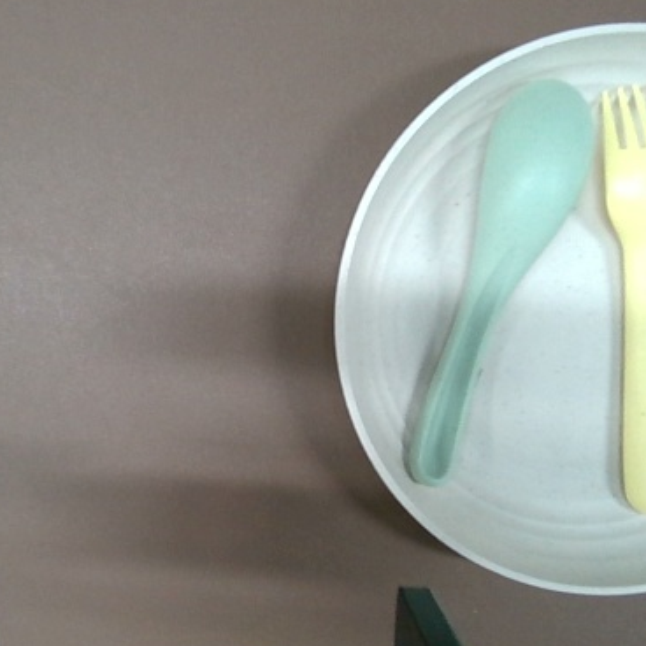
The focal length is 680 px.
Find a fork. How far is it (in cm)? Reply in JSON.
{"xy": [645, 179], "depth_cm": 24.3}
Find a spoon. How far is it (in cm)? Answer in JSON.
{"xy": [539, 144], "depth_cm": 23.6}
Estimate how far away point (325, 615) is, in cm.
27.3
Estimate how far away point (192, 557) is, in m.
0.271
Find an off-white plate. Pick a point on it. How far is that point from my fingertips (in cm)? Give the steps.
Where the fingertips would meet: at (196, 624), depth ≈ 16.4 cm
Off-white plate: at (532, 504), depth ≈ 26.7 cm
Forward = object depth - fingertip depth = 26.7 - 16.4 = 10.3 cm
Right of the fingertips ≈ 12.6 cm
Down from the fingertips ≈ -0.8 cm
Straight-line distance = sqrt(forward^2 + right^2 + down^2) = sqrt(10.3^2 + 12.6^2 + (-0.8)^2) = 16.3 cm
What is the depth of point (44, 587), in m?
0.272
